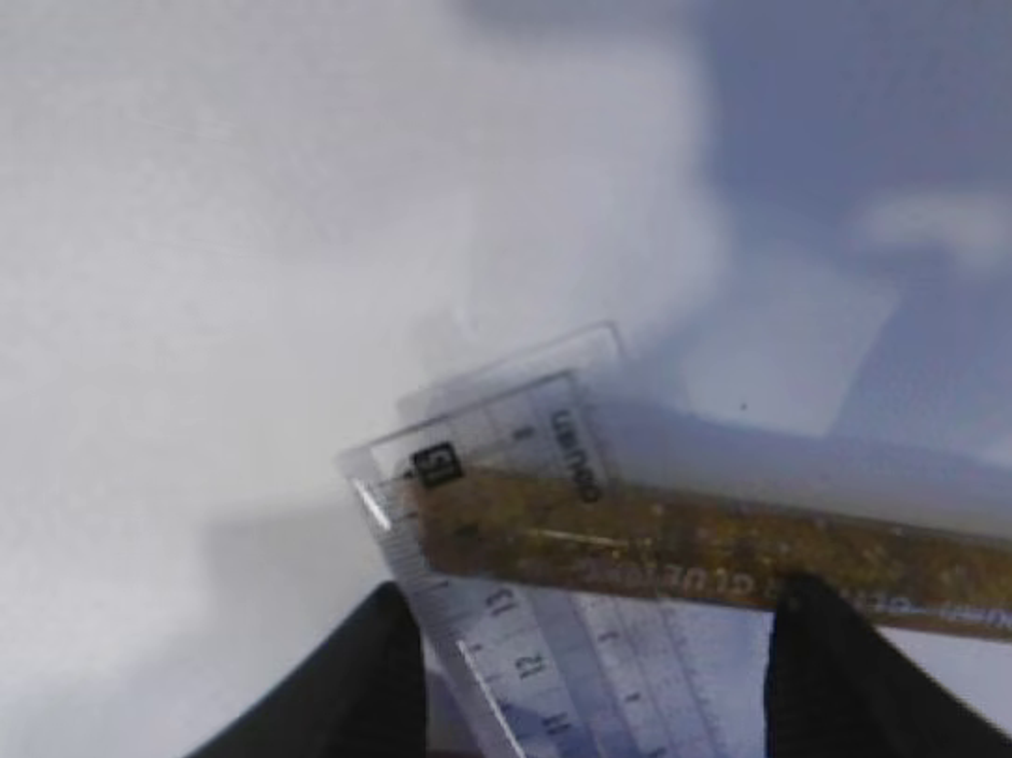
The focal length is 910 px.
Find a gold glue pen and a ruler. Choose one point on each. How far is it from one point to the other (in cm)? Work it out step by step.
Gold glue pen: pixel (620, 540), depth: about 12.0 cm
Ruler: pixel (574, 686), depth: about 13.3 cm
Difference across the image: about 2.4 cm
Depth difference = 13.3 - 12.0 = 1.3 cm
Straight-line distance = sqrt(difference across the image^2 + depth difference^2) = sqrt(2.4^2 + 1.3^2) = 2.7 cm
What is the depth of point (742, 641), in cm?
14.0
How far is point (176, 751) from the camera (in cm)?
13.5
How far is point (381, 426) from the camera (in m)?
0.123
